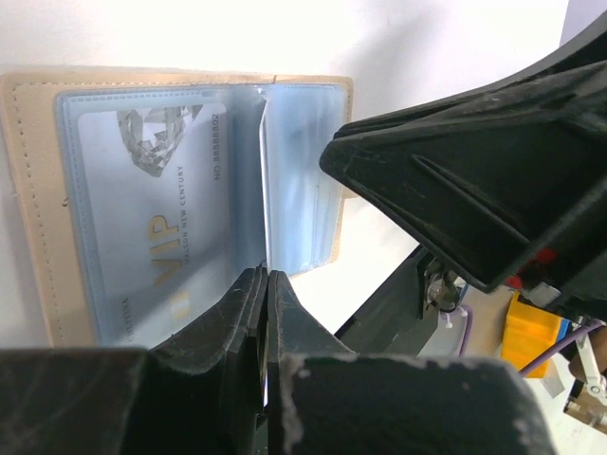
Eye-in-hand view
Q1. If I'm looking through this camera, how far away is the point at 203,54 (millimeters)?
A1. around 147 millimeters

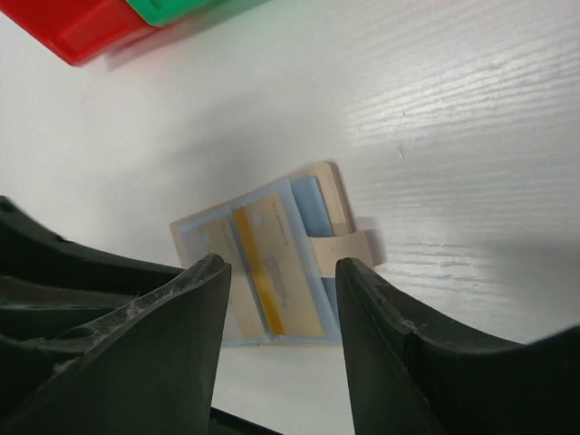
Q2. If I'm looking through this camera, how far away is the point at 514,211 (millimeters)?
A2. around 163 millimeters

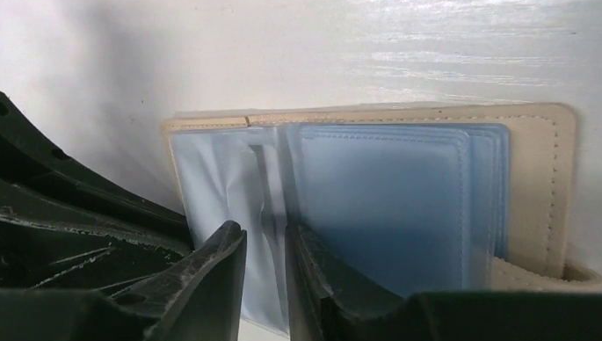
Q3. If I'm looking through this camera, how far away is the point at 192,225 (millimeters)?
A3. around 192 millimeters

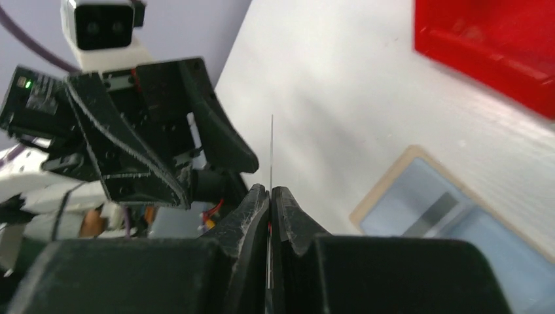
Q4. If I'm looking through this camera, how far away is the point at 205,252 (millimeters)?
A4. around 35 millimeters

